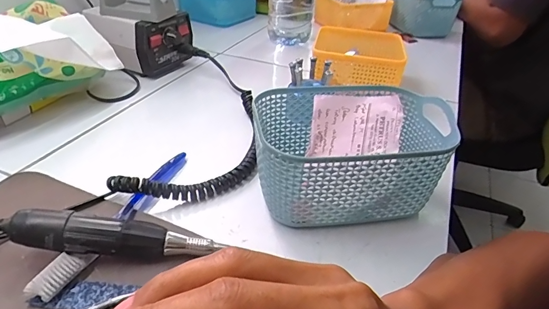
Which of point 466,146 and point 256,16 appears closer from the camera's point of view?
point 256,16

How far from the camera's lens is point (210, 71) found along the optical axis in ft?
1.914

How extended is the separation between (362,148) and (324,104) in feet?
0.181

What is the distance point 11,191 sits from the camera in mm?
339

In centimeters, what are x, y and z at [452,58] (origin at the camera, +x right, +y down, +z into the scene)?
(36.3, -19.6, 77.3)

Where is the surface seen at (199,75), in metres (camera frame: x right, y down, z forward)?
(-0.116, -0.121, 0.584)

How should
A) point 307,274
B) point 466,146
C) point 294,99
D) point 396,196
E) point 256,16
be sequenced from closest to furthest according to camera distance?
point 307,274 < point 396,196 < point 294,99 < point 256,16 < point 466,146

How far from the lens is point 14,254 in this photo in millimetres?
290

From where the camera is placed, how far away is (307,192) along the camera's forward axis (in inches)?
11.70

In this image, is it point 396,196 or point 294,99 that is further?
point 294,99

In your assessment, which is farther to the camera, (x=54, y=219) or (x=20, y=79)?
(x=20, y=79)

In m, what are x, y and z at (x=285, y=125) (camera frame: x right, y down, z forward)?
(0.012, -0.029, 0.389)

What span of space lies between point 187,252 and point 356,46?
0.480 m

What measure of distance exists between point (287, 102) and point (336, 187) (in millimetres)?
115

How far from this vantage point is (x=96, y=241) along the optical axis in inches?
10.73

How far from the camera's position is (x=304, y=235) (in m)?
0.324

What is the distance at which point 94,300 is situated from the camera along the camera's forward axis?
0.857 feet

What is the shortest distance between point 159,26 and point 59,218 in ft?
1.163

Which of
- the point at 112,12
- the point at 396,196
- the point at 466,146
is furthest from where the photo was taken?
the point at 466,146

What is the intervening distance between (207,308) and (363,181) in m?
0.198

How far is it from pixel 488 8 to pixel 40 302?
1007 mm

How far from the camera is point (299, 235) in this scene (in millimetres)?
324

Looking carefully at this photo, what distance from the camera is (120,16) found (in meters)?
0.537
